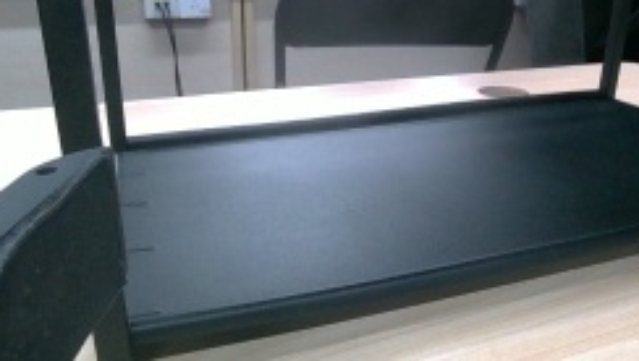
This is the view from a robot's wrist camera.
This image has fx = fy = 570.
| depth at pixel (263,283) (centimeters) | 28.1 |
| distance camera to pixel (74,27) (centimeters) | 18.2 |
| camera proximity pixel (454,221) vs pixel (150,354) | pixel (150,354) |
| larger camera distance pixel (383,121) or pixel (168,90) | pixel (168,90) |
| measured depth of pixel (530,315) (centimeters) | 28.5 |
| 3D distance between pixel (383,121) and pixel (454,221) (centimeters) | 21.1 |
